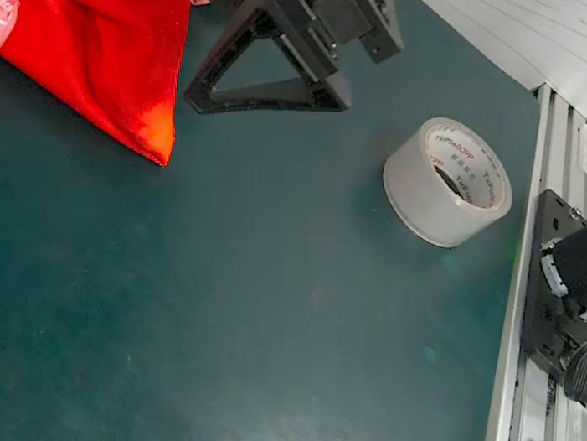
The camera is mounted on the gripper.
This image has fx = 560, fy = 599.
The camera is 0.28 m above the table.
